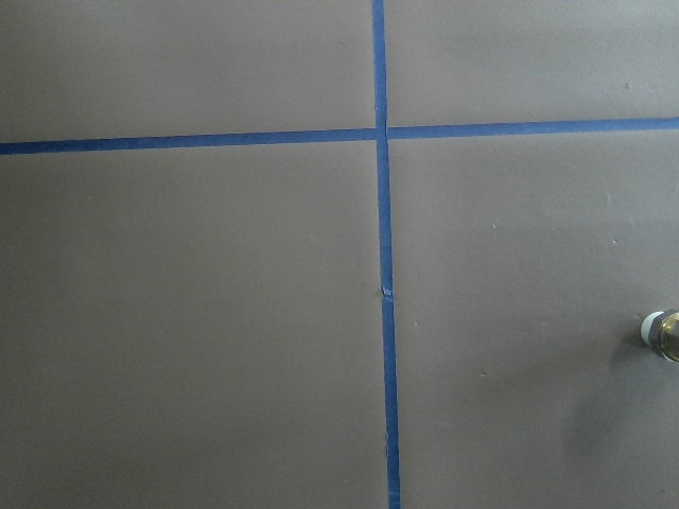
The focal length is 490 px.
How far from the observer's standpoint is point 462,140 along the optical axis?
411 mm

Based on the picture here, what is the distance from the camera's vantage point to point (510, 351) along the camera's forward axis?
408 millimetres

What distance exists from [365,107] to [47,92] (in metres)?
0.27

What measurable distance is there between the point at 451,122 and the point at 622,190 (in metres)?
0.15

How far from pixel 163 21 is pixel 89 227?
18.5cm

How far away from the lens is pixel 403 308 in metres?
0.41

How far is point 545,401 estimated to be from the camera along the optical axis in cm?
40.7

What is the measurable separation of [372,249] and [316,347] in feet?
0.31

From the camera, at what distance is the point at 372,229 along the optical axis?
41.1cm

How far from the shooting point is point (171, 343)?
413 millimetres

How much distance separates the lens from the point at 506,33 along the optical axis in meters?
0.41

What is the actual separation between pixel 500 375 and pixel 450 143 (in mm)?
197

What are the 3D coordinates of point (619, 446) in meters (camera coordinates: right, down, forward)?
(0.230, 0.156, 0.405)

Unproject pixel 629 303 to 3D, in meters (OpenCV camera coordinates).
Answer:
(0.239, 0.038, 0.406)

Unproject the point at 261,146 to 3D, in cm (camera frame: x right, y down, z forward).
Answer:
(-6.6, -9.3, 41.4)

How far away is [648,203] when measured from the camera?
1.334 feet

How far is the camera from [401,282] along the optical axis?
0.41m

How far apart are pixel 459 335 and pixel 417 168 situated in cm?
14.4
